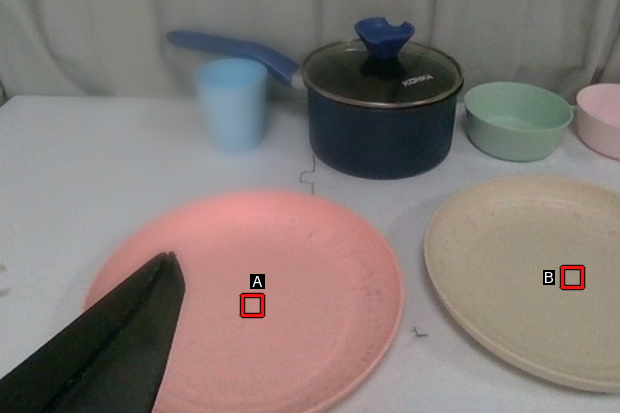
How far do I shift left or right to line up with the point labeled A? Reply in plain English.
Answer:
That's 0.080 meters left.
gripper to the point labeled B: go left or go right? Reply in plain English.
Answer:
Confirmed: right.
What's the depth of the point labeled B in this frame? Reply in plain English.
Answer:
It's roughly 0.448 meters from the lens.
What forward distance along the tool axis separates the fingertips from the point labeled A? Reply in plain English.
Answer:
Something like 0.224 meters.
